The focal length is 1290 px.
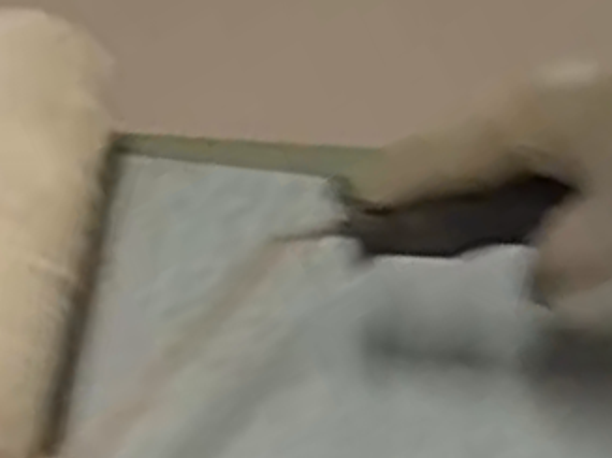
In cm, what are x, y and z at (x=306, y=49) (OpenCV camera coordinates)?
(0.0, -14.8, 106.1)

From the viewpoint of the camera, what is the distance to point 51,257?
1.569ft

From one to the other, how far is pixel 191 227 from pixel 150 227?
0.018 metres

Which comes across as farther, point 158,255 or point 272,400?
point 158,255

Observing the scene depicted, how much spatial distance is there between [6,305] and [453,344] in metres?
0.182

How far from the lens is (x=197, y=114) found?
1104 millimetres

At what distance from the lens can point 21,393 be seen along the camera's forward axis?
43.5cm

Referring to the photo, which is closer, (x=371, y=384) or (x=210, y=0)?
(x=371, y=384)

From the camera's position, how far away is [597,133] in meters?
0.404

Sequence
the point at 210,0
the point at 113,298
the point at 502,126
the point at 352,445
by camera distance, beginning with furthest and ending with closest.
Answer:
1. the point at 210,0
2. the point at 113,298
3. the point at 352,445
4. the point at 502,126

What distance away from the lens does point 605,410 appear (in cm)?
49.4

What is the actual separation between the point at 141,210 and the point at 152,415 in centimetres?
12.7

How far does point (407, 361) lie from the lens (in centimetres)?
51.5

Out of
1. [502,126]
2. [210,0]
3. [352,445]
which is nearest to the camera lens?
[502,126]

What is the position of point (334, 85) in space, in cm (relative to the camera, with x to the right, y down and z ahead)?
(2.3, -11.9, 106.4)

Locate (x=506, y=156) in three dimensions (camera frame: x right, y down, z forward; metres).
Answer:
(0.066, -0.024, 0.424)

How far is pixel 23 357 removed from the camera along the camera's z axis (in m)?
0.442

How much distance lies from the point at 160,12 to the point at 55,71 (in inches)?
21.47

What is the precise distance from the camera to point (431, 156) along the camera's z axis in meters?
0.440

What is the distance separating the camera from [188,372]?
0.498 meters

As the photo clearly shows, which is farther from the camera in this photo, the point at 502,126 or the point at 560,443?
the point at 560,443

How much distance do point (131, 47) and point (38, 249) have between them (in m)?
0.647

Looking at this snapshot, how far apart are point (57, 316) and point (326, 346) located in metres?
0.107
